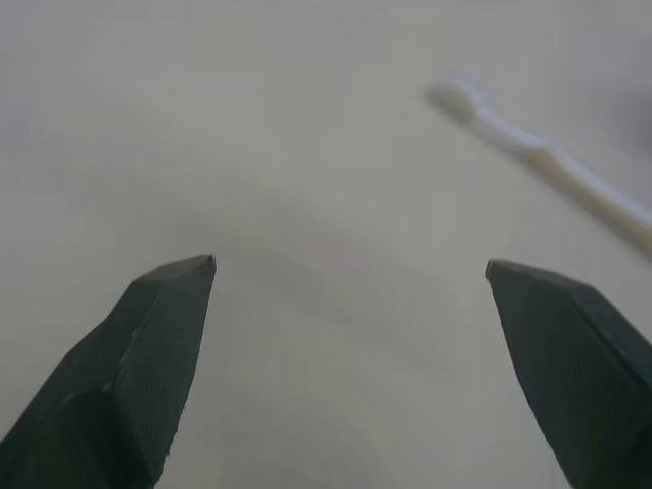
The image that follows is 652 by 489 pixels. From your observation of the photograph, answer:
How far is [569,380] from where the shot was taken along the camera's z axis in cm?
6.8

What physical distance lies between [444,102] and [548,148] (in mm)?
63

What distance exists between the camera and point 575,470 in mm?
67

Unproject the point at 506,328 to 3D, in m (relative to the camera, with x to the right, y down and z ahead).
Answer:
(0.041, 0.019, 0.091)

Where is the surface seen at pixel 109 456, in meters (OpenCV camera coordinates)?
(-0.032, 0.031, 0.059)

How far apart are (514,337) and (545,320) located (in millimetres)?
13

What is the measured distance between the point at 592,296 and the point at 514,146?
0.565 feet

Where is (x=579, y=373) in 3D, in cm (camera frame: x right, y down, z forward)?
(4.2, 2.1, 6.6)

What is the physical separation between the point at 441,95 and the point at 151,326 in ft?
0.714

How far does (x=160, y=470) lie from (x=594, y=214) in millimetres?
219

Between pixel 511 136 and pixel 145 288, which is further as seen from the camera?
pixel 511 136

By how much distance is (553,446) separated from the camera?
0.239ft

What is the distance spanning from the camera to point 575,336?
67 millimetres

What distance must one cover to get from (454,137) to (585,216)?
7.7 centimetres

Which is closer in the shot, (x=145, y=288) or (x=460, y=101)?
(x=145, y=288)

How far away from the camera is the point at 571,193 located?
20.7 centimetres

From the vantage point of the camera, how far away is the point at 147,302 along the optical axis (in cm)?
6.7

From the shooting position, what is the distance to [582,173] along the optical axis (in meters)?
0.215

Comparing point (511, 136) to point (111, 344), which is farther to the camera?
point (511, 136)

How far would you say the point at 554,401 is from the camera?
0.236 ft

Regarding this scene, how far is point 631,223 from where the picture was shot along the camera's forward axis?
0.202 meters
